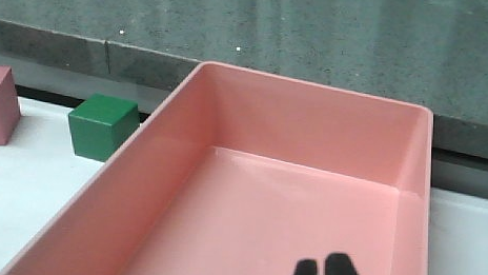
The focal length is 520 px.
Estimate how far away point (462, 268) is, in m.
0.489
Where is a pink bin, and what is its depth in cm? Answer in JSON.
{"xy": [256, 172], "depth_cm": 55.5}
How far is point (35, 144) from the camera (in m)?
0.548
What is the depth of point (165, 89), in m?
0.570
